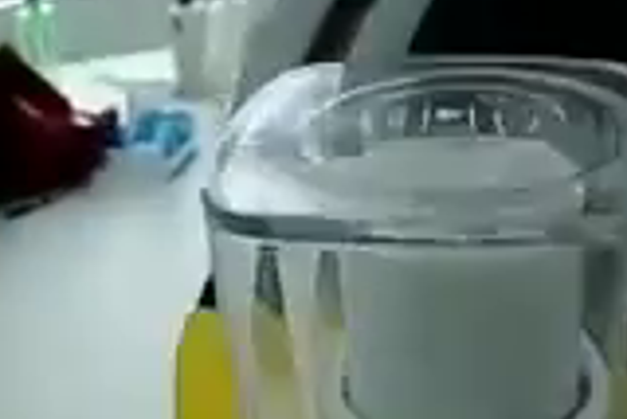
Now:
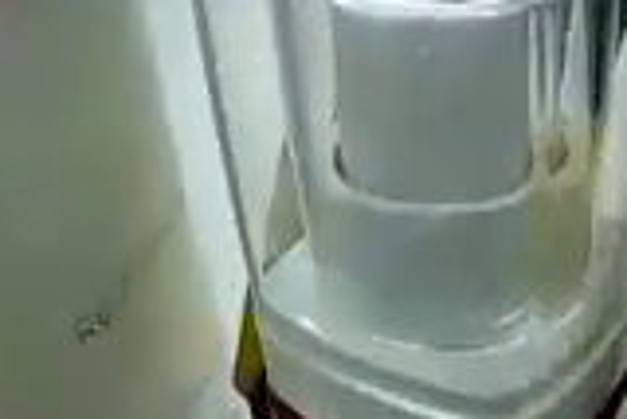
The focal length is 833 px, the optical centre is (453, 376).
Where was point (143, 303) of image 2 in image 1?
out of view
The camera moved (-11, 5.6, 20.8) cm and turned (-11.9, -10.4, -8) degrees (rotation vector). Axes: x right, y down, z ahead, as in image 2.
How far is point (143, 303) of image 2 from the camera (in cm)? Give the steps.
Match in image 1: out of view, so can't triangulate
Estimated depth ≈ 8.5 cm
